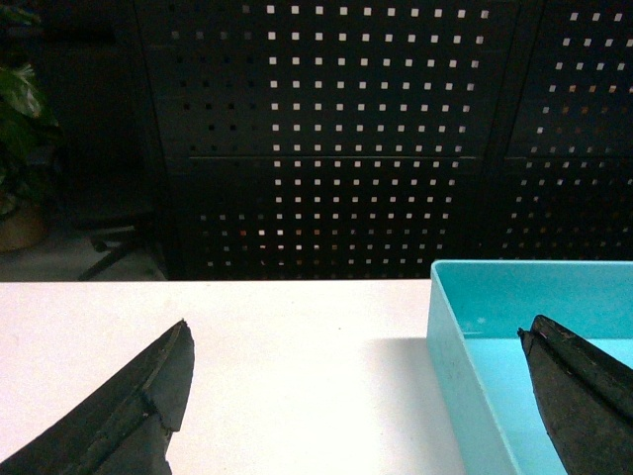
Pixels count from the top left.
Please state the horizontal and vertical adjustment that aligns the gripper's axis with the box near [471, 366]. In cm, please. Shift 9.7 cm to the right and 15.1 cm down.
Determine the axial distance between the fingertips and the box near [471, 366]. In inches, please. I'd say 5.1 in.
